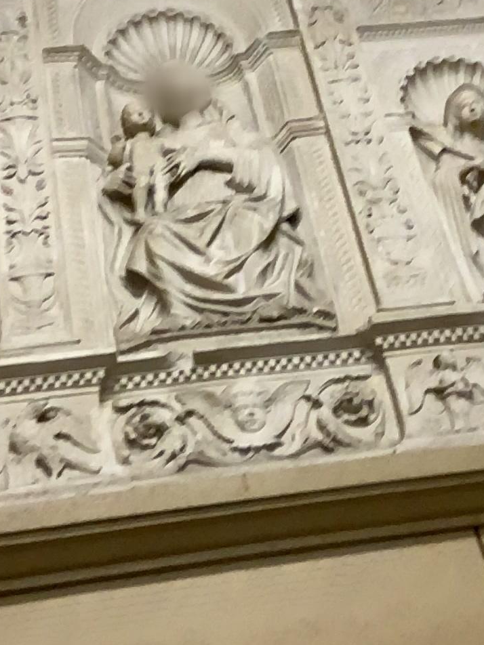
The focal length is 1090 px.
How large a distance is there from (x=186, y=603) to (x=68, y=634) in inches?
7.7

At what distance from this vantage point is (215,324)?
2.19 m

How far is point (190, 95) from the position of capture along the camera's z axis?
8.52ft

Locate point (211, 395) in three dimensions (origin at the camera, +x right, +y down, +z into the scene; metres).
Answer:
(-0.06, 0.14, 2.08)

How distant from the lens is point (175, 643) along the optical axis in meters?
1.79

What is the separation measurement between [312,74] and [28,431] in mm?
1149

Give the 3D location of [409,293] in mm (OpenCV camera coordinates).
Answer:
(350, -61, 2279)

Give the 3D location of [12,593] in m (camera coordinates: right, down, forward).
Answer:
(-0.38, 0.45, 1.80)

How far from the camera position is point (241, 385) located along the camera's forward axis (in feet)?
6.89

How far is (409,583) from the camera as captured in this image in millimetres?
1875

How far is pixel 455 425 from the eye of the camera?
6.73 feet

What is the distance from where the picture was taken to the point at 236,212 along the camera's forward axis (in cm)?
237

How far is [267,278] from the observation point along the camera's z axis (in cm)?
227

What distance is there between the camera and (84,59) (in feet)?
8.66
